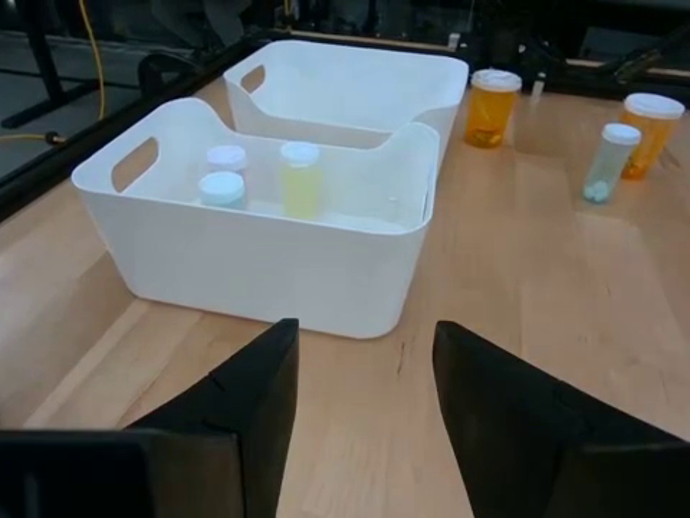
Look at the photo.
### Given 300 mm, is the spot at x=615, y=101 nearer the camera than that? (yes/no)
No.

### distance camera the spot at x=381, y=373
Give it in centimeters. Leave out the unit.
25.2

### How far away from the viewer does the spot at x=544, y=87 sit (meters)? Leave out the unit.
0.620

